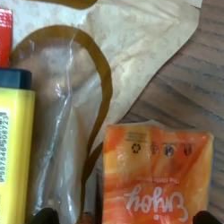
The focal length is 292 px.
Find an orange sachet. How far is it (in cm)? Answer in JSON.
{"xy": [152, 192], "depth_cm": 11.3}
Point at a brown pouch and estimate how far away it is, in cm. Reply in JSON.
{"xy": [112, 12], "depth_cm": 12.0}
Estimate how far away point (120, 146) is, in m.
0.112
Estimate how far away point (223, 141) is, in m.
0.149
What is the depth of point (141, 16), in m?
0.125
